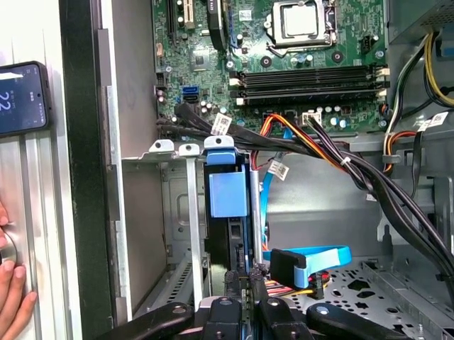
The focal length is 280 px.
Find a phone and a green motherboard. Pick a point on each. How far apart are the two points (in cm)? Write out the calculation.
Phone: pixel (24, 81), depth ≈ 32.0 cm
Green motherboard: pixel (188, 60), depth ≈ 30.4 cm
Offset across the image ≈ 19.2 cm
Depth offset = 32.0 − 30.4 = 1.6 cm
Straight-line distance = √(offset across the image² + depth offset²) = √(19.2² + 1.6²) = 19.3 cm
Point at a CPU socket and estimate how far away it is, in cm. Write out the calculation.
Location: (295, 24)
Edge pixels: (264, 25), (325, 22)
Span in pixels = √((325 − 264)² + (25 − 22)²) = 61 px
Real span ≈ 6.4 cm
Distance = focal length × real span ÷ span in pixels = 280 × 6.4 ÷ 61 = 29.4 cm
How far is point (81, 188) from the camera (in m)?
0.153
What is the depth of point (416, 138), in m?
0.235
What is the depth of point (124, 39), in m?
0.230
